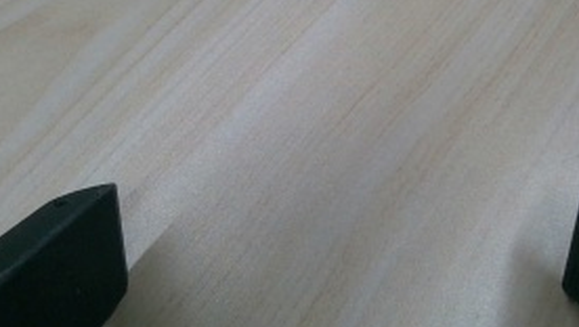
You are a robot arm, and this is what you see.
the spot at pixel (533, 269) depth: 10 centimeters
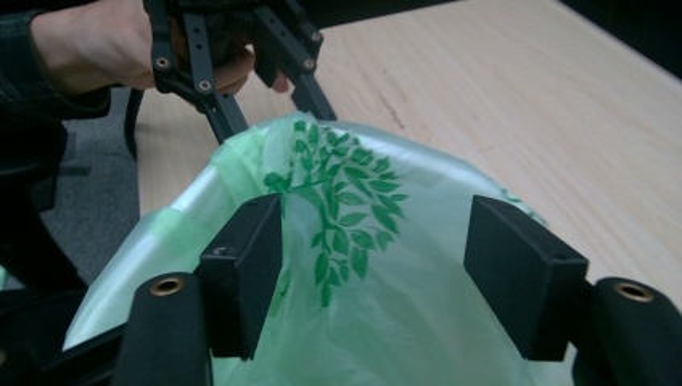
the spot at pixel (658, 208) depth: 31 centimeters
